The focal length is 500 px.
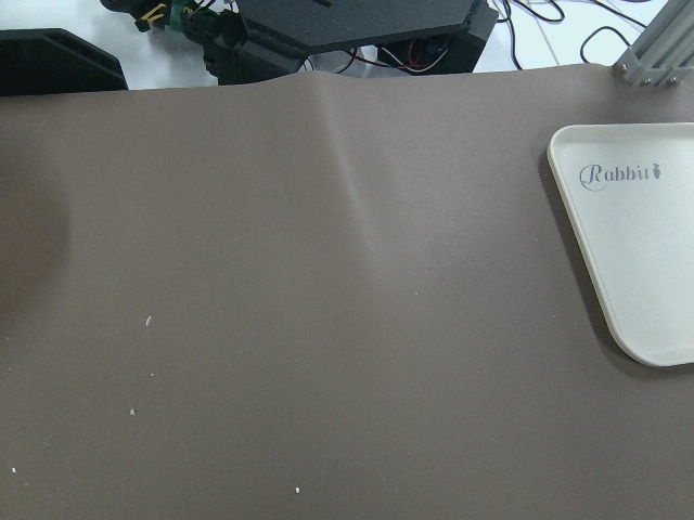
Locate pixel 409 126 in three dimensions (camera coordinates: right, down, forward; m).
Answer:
(0.055, -0.121, 0.446)

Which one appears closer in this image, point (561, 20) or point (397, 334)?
point (397, 334)

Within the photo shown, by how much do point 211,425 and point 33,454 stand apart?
104 mm

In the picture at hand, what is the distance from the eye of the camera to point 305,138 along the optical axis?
42.3 cm

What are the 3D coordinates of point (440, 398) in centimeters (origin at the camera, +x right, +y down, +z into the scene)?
(6.5, 9.4, 34.9)

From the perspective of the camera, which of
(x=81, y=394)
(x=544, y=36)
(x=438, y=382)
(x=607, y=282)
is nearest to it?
(x=81, y=394)

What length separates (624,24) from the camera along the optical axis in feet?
2.389

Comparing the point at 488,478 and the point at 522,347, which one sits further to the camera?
the point at 522,347

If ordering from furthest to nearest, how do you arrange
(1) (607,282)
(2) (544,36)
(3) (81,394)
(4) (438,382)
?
(2) (544,36)
(1) (607,282)
(4) (438,382)
(3) (81,394)

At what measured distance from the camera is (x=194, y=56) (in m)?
0.575

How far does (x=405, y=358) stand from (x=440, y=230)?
11.1 centimetres

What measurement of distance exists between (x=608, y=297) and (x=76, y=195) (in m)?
0.415

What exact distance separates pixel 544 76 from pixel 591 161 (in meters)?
0.104

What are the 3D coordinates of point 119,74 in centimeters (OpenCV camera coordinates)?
(-18.9, -15.7, 41.9)

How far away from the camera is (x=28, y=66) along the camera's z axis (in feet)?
1.269

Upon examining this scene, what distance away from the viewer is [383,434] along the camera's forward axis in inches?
13.13

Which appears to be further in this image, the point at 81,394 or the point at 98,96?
the point at 98,96

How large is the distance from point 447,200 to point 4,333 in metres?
0.333

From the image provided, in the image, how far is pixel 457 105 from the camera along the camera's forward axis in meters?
0.464

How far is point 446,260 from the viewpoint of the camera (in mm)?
395

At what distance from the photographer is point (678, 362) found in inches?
14.96

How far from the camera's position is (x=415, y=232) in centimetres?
40.2

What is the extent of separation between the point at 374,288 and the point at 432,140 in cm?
15.3
